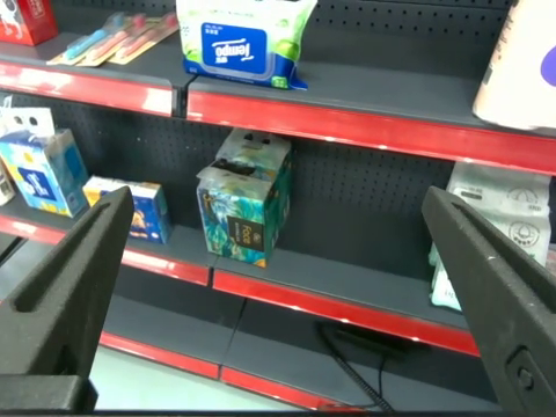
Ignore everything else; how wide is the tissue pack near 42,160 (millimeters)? Approximately 148 millimeters.
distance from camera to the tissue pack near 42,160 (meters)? I'd say 0.743 meters.
